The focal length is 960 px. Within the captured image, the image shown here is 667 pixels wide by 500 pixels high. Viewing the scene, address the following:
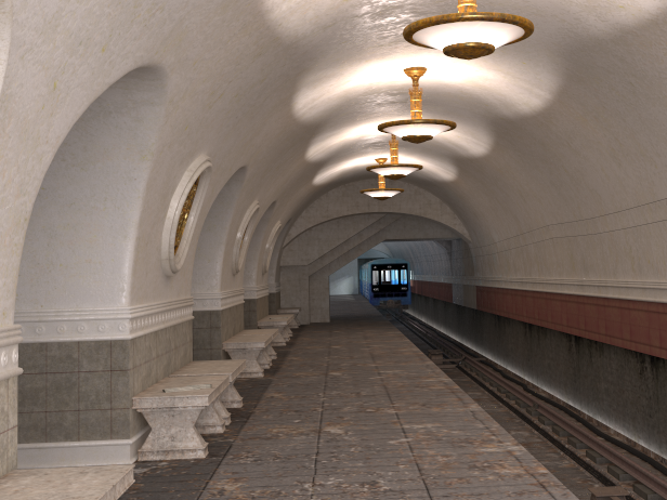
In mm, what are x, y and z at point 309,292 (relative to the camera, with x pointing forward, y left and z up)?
(28293, 694, -1235)

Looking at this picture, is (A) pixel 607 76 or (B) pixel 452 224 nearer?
(A) pixel 607 76

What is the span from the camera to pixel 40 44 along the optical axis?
4.48 meters

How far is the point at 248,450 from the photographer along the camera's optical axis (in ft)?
26.8

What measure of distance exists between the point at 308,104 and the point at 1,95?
26.5 ft

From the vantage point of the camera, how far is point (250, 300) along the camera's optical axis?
65.1 ft

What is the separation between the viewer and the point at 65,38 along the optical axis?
185 inches

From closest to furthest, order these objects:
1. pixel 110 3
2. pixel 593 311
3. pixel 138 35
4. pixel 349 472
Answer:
pixel 110 3 → pixel 138 35 → pixel 349 472 → pixel 593 311

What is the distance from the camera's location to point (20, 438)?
784cm

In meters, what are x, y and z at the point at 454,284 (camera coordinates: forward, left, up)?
(32.41, -4.09, -1.15)

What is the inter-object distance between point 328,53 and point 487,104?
4140 millimetres

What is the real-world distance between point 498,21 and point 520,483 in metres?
3.24

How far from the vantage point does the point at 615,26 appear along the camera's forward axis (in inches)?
332

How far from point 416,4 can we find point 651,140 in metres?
3.08

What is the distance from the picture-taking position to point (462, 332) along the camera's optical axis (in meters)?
31.3

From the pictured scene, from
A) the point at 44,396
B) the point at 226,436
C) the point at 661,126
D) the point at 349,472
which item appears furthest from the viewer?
the point at 661,126

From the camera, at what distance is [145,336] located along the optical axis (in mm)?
8505

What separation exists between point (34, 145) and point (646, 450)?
9815 mm

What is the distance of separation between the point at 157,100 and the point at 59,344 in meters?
2.19

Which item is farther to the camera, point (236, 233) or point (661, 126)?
point (236, 233)

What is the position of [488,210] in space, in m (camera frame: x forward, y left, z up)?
(21.52, -3.52, 0.89)

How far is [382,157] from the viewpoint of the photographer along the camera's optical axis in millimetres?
21527
